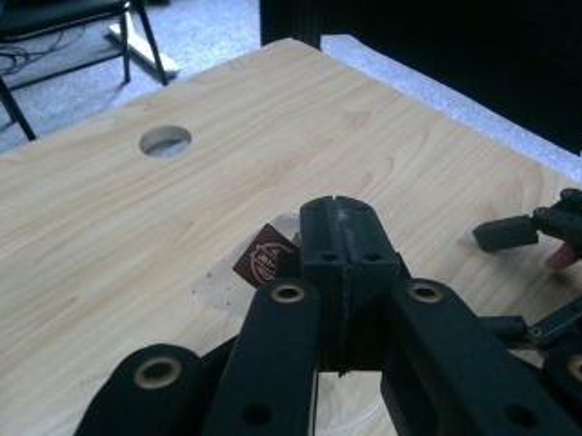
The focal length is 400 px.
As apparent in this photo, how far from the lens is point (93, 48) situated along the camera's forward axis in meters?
1.74

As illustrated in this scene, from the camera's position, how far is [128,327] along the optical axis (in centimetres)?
26.0

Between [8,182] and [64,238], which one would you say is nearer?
[64,238]

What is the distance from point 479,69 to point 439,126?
33.38 inches

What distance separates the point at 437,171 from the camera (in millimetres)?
369

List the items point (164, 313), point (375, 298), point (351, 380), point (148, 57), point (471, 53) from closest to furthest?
point (375, 298) → point (351, 380) → point (164, 313) → point (471, 53) → point (148, 57)

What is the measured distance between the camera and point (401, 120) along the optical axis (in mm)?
419

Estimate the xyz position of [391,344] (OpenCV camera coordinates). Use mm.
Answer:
(20, 25, 77)

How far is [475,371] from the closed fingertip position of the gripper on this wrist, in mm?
62

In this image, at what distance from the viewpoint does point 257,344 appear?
6.1 centimetres

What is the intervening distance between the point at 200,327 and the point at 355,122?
0.27m

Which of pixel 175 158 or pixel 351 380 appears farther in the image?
pixel 175 158

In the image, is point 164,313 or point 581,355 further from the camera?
point 164,313

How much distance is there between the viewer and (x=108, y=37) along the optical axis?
1.81 metres

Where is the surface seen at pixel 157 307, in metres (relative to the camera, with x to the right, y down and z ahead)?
(-0.091, 0.061, 0.270)

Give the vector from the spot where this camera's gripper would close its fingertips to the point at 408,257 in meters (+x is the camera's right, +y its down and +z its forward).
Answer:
(0.080, 0.023, 0.191)

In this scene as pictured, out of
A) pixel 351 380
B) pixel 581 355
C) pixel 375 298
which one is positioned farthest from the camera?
pixel 351 380

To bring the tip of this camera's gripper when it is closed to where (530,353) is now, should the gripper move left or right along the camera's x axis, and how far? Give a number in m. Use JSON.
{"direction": "right", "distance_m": 0.146}

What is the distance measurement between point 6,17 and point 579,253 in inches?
48.42

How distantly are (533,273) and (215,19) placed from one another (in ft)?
6.72

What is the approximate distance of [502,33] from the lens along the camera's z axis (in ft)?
3.30

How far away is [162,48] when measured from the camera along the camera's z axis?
1768 millimetres

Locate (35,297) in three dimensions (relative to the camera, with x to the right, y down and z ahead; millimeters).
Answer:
(-176, 55, 273)

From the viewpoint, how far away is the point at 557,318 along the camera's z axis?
21.4 centimetres

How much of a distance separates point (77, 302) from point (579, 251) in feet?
1.13

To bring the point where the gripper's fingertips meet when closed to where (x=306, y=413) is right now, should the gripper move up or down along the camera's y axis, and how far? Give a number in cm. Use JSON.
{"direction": "down", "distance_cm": 1.7}

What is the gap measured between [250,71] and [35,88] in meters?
1.44
